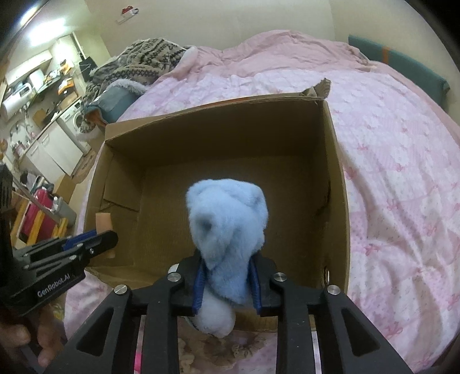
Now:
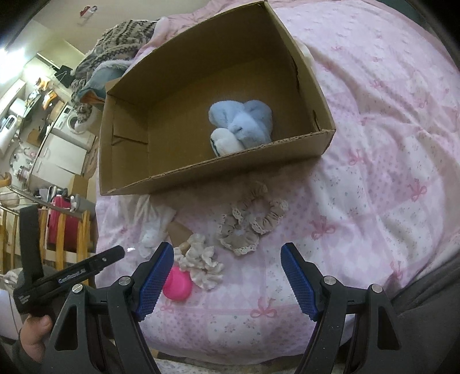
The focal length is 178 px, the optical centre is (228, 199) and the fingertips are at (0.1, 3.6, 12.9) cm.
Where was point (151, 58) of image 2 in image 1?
[163, 124]
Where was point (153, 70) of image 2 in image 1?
[162, 137]
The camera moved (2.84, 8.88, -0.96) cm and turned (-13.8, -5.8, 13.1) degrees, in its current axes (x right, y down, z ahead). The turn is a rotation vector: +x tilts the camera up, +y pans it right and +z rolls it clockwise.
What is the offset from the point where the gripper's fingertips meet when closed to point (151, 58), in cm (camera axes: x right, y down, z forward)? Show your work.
In image 1: (163, 124)
Lens distortion: too large to triangulate
Depth ≈ 17.2 cm
Right of the camera ≈ -10.9 cm
Down from the camera ≈ -19.8 cm
Offset = (right, down, depth) - fingertips = (-10.9, -19.8, 17.2) - (0.1, 3.6, 12.9) = (-11.0, -23.4, 4.3) cm
Is that point where the fingertips would close? no
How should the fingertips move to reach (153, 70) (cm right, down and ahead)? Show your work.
In image 1: (162, 137)
Lens distortion: too large to triangulate
Depth ≈ 20.0 cm
Right of the camera ≈ -11.4 cm
Down from the camera ≈ -19.7 cm
Offset = (right, down, depth) - fingertips = (-11.4, -19.7, 20.0) - (0.1, 3.6, 12.9) = (-11.5, -23.3, 7.1) cm
Is that point where the fingertips would close? no
